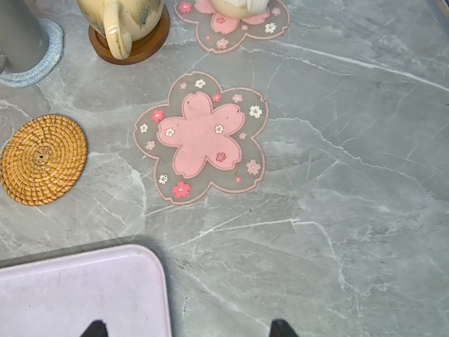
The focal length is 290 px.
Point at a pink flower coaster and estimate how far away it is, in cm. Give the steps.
Location: (199, 132)
Opposite edges: (139, 148), (266, 122)
Span in pixels = sqrt((266 - 139)^2 + (148 - 122)^2) = 130 px
True span ≈ 14.5 cm
Distance = focal length * true span / span in pixels = 290 * 14.5 / 130 = 32.3 cm
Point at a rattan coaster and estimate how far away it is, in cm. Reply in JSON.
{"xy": [46, 150], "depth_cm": 34.5}
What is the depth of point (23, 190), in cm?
33.2
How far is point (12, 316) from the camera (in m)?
0.290
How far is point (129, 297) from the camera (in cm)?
28.1
